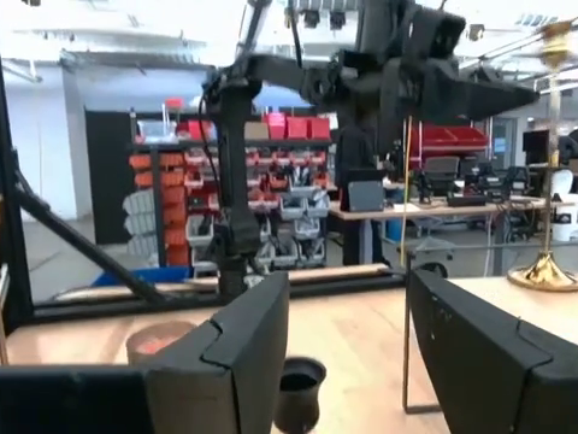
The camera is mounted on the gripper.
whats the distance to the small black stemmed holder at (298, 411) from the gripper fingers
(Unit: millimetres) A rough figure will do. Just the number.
107
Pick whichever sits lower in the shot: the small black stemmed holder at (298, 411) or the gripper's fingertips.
the small black stemmed holder at (298, 411)
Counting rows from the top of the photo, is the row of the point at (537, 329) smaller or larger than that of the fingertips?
larger
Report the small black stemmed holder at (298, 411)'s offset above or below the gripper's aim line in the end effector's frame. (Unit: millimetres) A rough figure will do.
95 down
